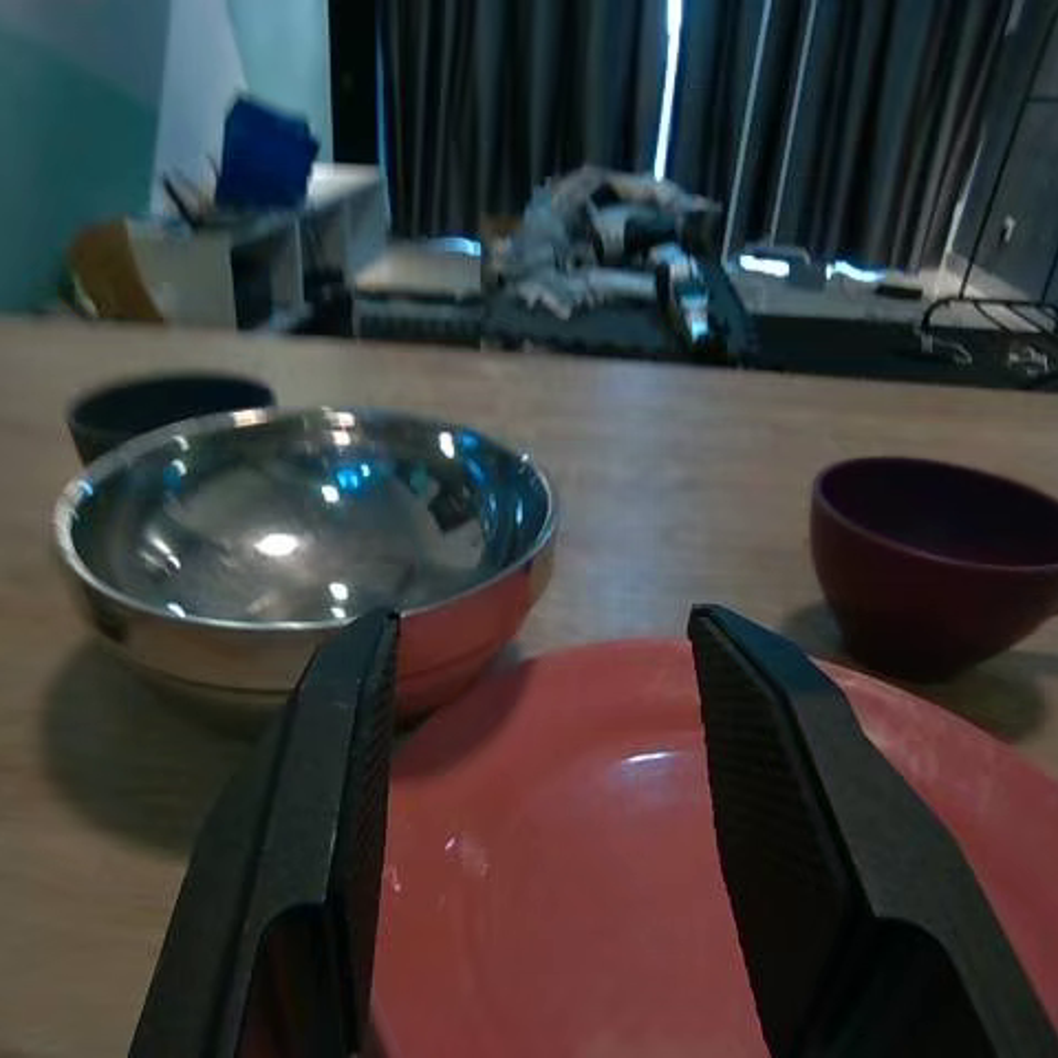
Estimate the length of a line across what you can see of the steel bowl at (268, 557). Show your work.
True span: about 14.7 cm
Opposite edges: (58, 548), (549, 570)
Apparent span = sqrt((549 - 58)^2 + (570 - 548)^2) = 491 px
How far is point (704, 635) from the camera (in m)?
0.101
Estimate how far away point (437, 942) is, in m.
0.208
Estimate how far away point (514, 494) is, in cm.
31.2
